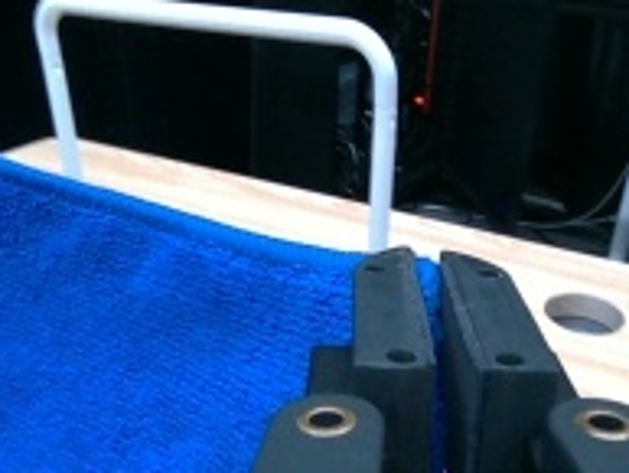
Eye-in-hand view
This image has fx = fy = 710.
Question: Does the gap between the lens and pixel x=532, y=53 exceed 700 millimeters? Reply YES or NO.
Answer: YES

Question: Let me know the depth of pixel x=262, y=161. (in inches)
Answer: I'd estimate 71.3 inches.

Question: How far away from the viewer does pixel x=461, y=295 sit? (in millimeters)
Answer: Estimated at 95 millimeters.

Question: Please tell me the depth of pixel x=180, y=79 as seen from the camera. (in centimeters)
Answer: It's 169.8 centimeters away.

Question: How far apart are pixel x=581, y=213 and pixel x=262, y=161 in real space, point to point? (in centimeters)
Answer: They're about 95.4 centimeters apart.

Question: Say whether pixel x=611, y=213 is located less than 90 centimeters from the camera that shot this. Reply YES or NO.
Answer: NO

